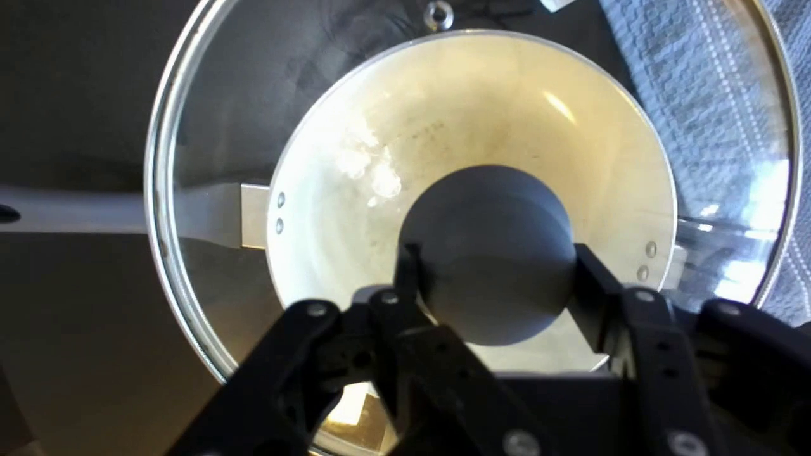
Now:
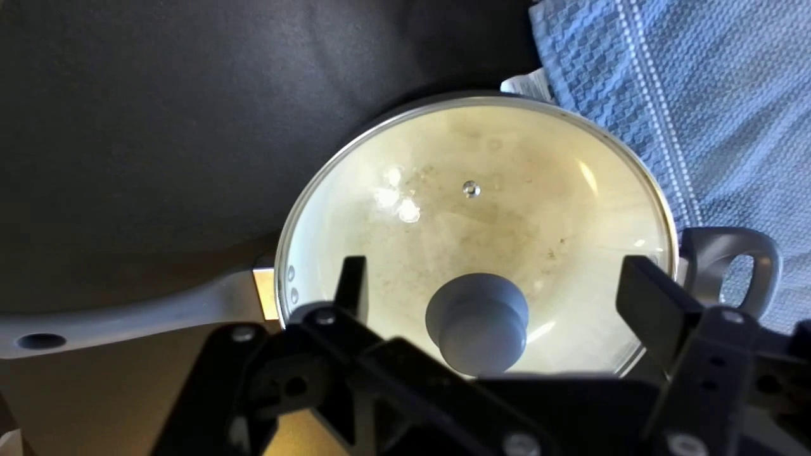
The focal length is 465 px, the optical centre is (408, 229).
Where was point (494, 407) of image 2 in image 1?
on the gripper
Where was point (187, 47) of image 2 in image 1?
out of view
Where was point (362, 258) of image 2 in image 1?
on the gripper
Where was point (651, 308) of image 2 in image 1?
on the gripper
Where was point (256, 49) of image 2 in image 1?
out of view
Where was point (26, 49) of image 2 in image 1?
out of view
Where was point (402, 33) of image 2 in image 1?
out of view
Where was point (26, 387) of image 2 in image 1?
out of view
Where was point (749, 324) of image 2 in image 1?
on the gripper
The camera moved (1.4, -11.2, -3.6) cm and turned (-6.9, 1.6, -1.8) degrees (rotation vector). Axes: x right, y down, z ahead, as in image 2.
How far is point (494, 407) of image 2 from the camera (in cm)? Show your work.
Same point in image 1: it moves with the camera, so can't triangulate
Estimated depth ≈ 7.6 cm
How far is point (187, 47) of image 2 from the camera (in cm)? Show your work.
Same point in image 1: out of view, so can't triangulate
Estimated depth ≈ 31.3 cm
